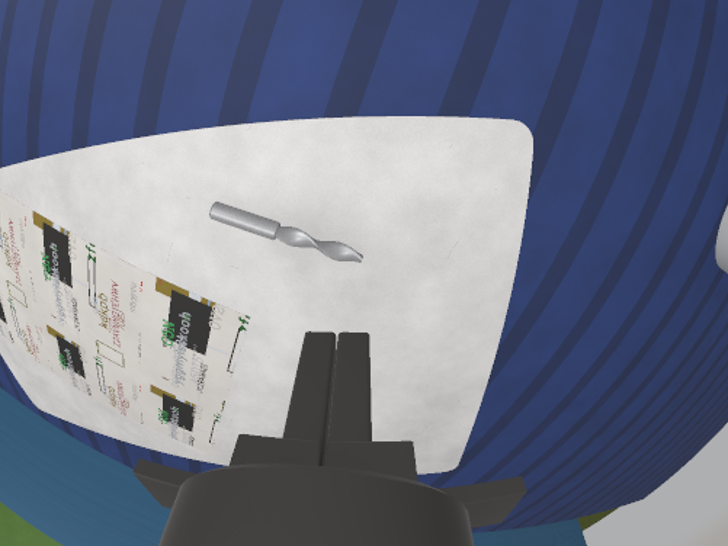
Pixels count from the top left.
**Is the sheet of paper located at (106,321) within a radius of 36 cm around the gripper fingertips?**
Yes.

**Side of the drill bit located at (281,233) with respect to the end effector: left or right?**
Left.

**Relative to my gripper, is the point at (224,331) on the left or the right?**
Left.

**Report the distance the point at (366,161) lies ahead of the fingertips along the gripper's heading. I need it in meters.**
Roughly 0.059 m.

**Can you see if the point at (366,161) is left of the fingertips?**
No.

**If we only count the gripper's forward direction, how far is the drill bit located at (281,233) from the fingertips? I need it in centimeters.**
Roughly 5.2 cm.

